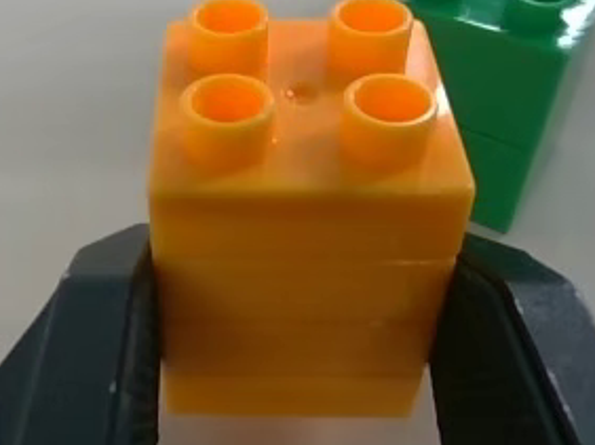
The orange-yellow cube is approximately 32 millimeters in width.
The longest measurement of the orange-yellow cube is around 49 millimeters.
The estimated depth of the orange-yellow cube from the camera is 82 millimeters.
